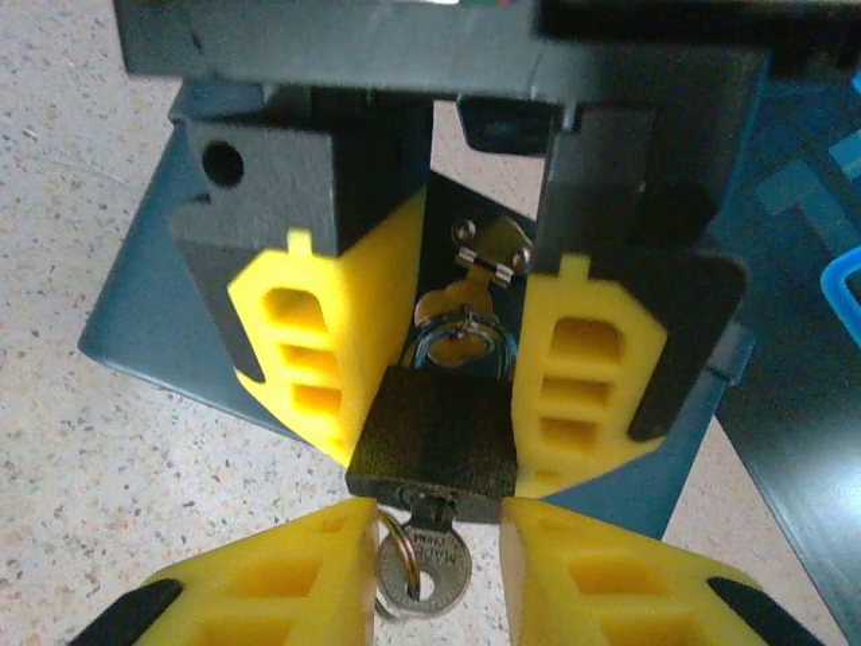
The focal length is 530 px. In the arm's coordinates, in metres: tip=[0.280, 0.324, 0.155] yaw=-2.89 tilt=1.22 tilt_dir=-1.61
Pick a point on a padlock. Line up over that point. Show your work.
Padlock: at (437, 431)
Going straight down, the gripper lands at: (440, 524)
Gap right in the picture ≈ -0.006 m
Gap up in the picture ≈ 0.014 m
Picture right, in the arm's axes = (cos(yaw), sin(yaw)) = (cos(-2.89), sin(-2.89)) = (-0.969, -0.249)
Picture up, in the arm's axes = (-sin(yaw), cos(yaw)) = (0.249, -0.969)
Move = gap right · picture right + gap up · picture up = -0.006 · (-0.969, -0.249) + 0.014 · (0.249, -0.969) = (0.009, -0.012) m
Target = tip + move = (0.280, 0.324) + (0.009, -0.012) = (0.289, 0.312) m
Distance to move = √(0.009² + (-0.012)²) = 0.015 m
Already lined up (within 0.02 m)? 0.015 < 0.02, so yes
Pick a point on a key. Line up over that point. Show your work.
Key: at (429, 565)
Going straight down, the gripper lands at: (440, 524)
Gap right in the picture ≈ -0.001 m
Gap up in the picture ≈ -0.007 m
Picture right, in the arm's axes = (cos(yaw), sin(yaw)) = (cos(-2.89), sin(-2.89)) = (-0.969, -0.249)
Picture up, in the arm's axes = (-sin(yaw), cos(yaw)) = (0.249, -0.969)
Move = gap right · picture right + gap up · picture up = -0.001 · (-0.969, -0.249) + (-0.007) · (0.249, -0.969) = (-0.001, 0.007) m
Target = tip + move = (0.280, 0.324) + (-0.001, 0.007) = (0.279, 0.331) m
Distance to move = √((-0.001)² + 0.007²) = 0.007 m
Already lined up (within 0.02 m)? 0.007 < 0.02, so yes
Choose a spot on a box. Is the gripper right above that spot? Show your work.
Box: at (148, 308)
Going straight down, the gripper lands at: (440, 524)
Gap right in the picture ≈ -0.054 m
Gap up in the picture ≈ 0.052 m
Picture right, in the arm's axes = (cos(yaw), sin(yaw)) = (cos(-2.89), sin(-2.89)) = (-0.969, -0.249)
Picture up, in the arm's axes = (-sin(yaw), cos(yaw)) = (0.249, -0.969)
Move = gap right · picture right + gap up · picture up = -0.054 · (-0.969, -0.249) + 0.052 · (0.249, -0.969) = (0.065, -0.037) m
Target = tip + move = (0.280, 0.324) + (0.065, -0.037) = (0.345, 0.287) m
Distance to move = √(0.065² + (-0.037)²) = 0.075 m
Lined up (within 0.02 m)? 0.075 ≥ 0.02, so no
